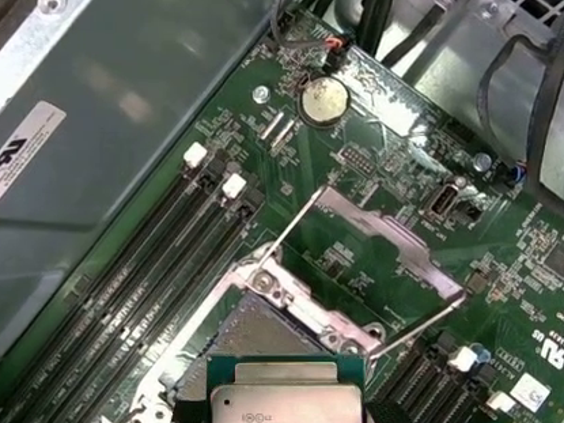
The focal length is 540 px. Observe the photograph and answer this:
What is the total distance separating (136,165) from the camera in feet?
0.716

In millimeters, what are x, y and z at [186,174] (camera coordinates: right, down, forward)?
(-42, -16, 231)

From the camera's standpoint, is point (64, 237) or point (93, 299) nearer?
point (64, 237)

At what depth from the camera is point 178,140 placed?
0.235m

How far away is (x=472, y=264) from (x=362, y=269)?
0.047 m

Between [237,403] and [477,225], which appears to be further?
[477,225]

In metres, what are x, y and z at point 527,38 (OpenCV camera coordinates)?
(0.111, -0.079, 0.248)

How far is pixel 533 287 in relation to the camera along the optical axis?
23.8 cm

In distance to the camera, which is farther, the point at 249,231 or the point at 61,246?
the point at 249,231

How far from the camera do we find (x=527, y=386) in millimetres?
236

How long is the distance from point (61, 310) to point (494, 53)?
23.1cm

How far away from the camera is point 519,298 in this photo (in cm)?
23.8

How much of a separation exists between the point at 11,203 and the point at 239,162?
11.2 centimetres

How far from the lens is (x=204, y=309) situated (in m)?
0.232

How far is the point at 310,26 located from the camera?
0.789 ft

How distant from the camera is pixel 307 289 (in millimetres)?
226

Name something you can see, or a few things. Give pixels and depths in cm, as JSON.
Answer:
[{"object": "cover", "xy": [392, 240], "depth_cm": 23.6}]

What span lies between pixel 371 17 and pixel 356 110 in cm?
4.9
